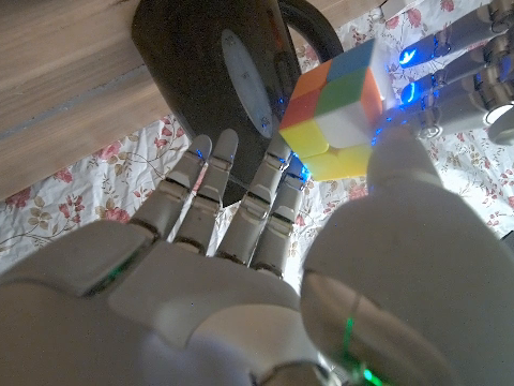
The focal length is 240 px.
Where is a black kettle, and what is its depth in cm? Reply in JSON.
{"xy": [213, 43], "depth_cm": 20.6}
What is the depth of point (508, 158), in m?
0.80
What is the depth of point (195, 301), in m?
0.06
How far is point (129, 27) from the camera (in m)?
0.23
